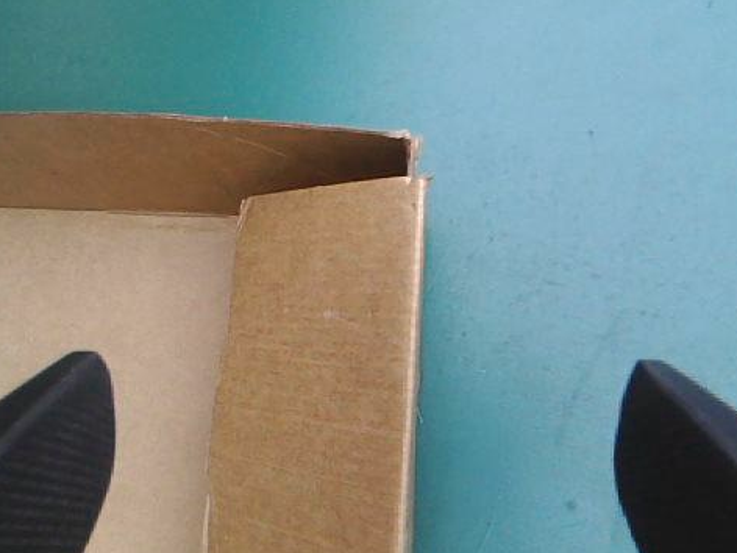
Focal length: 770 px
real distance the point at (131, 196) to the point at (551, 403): 216mm
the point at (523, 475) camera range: 356mm
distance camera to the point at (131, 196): 360mm
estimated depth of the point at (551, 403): 358mm
